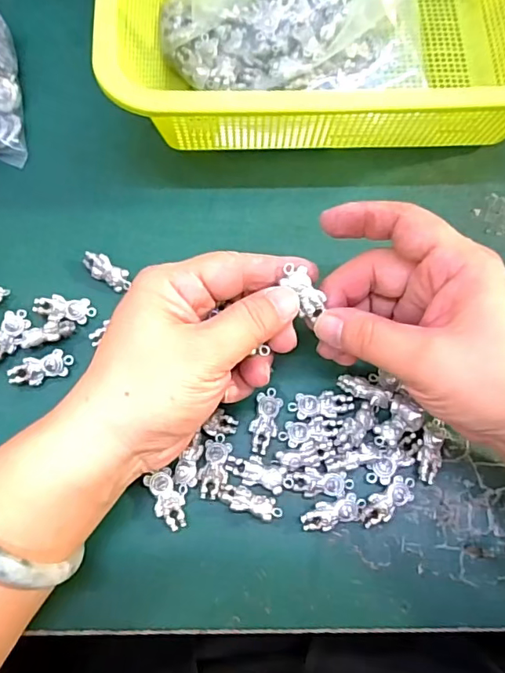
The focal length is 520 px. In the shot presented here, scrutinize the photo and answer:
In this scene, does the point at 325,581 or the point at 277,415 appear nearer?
the point at 325,581

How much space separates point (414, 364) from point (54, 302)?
0.648 ft

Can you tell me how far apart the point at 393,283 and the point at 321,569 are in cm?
14.4

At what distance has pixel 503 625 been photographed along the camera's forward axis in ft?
0.826

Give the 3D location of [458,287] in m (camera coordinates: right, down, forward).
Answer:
(0.085, -0.020, 0.213)

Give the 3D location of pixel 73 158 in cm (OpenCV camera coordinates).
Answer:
(-11.4, -11.4, 33.1)

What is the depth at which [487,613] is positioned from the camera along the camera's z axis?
0.829 ft

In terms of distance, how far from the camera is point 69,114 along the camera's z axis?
0.342 metres

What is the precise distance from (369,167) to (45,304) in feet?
0.706

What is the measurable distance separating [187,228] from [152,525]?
0.556 ft

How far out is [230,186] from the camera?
0.325 metres

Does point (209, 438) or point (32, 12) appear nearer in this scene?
point (209, 438)

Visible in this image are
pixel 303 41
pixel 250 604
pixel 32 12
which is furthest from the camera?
pixel 32 12

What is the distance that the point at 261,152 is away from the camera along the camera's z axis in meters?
0.333

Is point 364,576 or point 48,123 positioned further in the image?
point 48,123

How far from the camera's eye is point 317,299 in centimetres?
23.8

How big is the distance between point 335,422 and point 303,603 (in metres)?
0.089

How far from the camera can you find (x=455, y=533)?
0.262 meters

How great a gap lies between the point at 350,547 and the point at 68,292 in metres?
0.207

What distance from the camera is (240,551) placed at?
0.851ft

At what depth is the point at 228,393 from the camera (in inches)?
9.42

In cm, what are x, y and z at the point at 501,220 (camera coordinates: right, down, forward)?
(15.3, -7.1, 31.8)

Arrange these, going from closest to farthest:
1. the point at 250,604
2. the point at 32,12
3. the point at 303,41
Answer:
the point at 250,604 < the point at 303,41 < the point at 32,12
